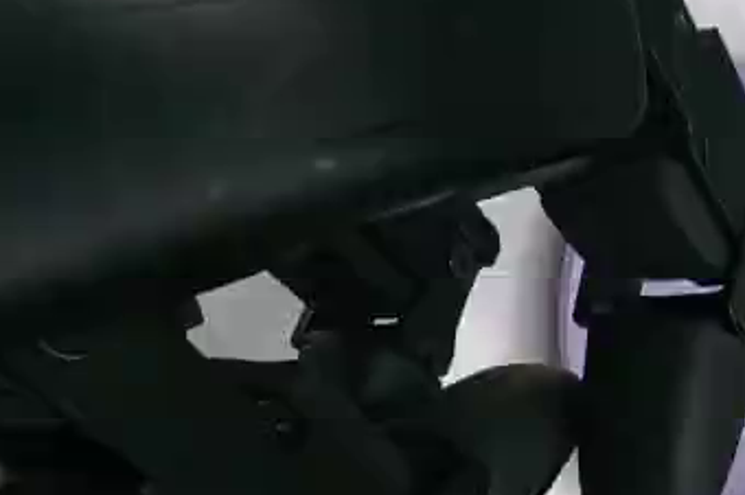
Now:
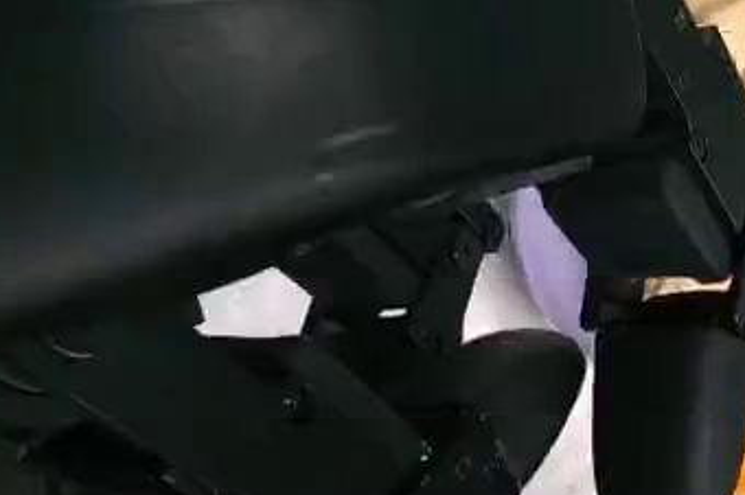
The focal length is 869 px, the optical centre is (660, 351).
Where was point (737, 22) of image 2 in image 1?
out of view
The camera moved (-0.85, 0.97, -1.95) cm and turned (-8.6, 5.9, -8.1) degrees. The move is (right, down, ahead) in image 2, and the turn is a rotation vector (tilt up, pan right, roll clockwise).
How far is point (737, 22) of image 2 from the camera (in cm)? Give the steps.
Match in image 1: out of view, so can't triangulate
Depth ≈ 29.1 cm
